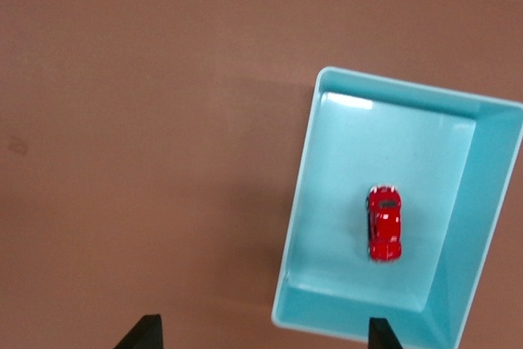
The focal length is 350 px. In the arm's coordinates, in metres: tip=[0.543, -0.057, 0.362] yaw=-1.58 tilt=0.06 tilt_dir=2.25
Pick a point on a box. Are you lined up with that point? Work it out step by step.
Box: pixel (489, 198)
Where the gripper would land: (291, 214)
Error right in the image ~ 0.241 m
Error up in the image ~ 0.016 m
Image right, in the arm's axes = (cos(yaw), sin(yaw)) = (cos(-1.58), sin(-1.58)) = (-0.009, -1.000)
Image up, in the arm's axes = (-sin(yaw), cos(yaw)) = (1.000, -0.009)
Move = error right * image right + error up * image up = 0.241 * (-0.009, -1.000) + 0.016 * (1.000, -0.009) = (0.014, -0.241) m
Target = tip + move = (0.543, -0.057) + (0.014, -0.241) = (0.557, -0.298) m
Distance to move = sqrt(0.014**2 + (-0.241)**2) = 0.241 m
Lined up (within 0.02 m)? 0.241 >= 0.02, so no
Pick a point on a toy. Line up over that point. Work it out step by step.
Toy: pixel (385, 221)
Where the gripper would land: (291, 214)
Error right in the image ~ 0.122 m
Error up in the image ~ -0.019 m
Image right, in the arm's axes = (cos(yaw), sin(yaw)) = (cos(-1.58), sin(-1.58)) = (-0.009, -1.000)
Image up, in the arm's axes = (-sin(yaw), cos(yaw)) = (1.000, -0.009)
Move = error right * image right + error up * image up = 0.122 * (-0.009, -1.000) + (-0.019) * (1.000, -0.009) = (-0.020, -0.122) m
Target = tip + move = (0.543, -0.057) + (-0.020, -0.122) = (0.523, -0.179) m
Distance to move = sqrt((-0.020)**2 + (-0.122)**2) = 0.124 m
Lined up to begin with (within 0.02 m)? 0.124 >= 0.02, so no
